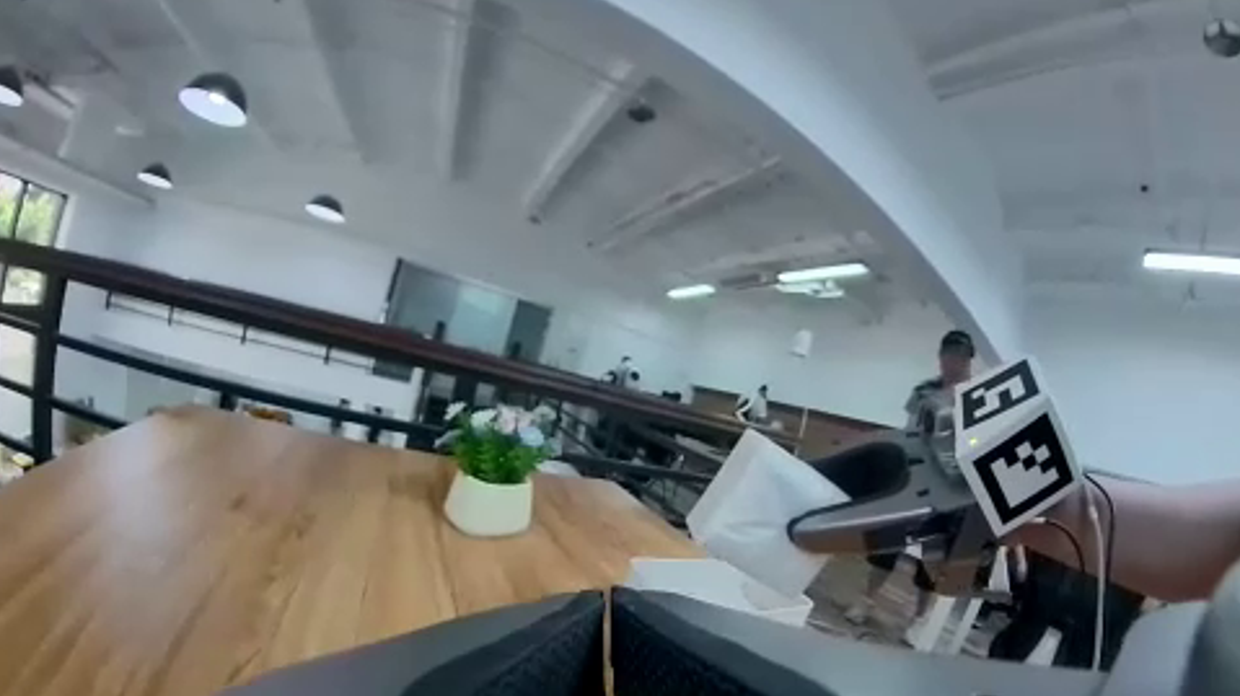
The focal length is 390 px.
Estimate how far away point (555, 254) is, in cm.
693.7
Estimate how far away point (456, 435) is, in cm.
54.5
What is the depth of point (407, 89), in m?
3.644
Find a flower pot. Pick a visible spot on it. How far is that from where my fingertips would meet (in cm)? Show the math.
Where the fingertips would meet: pixel (621, 572), depth: about 11.0 cm
Flower pot: pixel (482, 508), depth: about 53.0 cm
Forward = object depth - fingertip depth = 53.0 - 11.0 = 42.0 cm
Right of the fingertips: about -16.6 cm
Down from the fingertips: about 11.1 cm
Distance = sqrt(forward^2 + right^2 + down^2) = sqrt(42.0^2 + (-16.6)^2 + 11.1^2) = 46.5 cm
